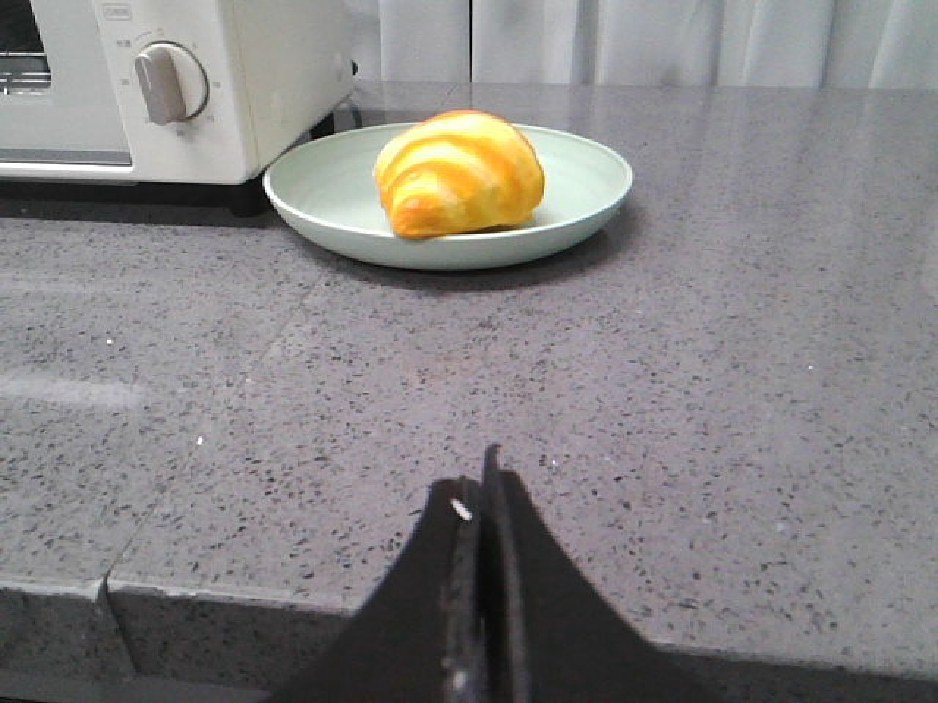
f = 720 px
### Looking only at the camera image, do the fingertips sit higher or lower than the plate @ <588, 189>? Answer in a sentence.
In the camera image, the fingertips appear lower than the plate @ <588, 189>.

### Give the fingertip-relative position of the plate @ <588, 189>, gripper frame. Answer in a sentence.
That's 2.5 inches to the right, 0.2 inches up and 12.3 inches forward.

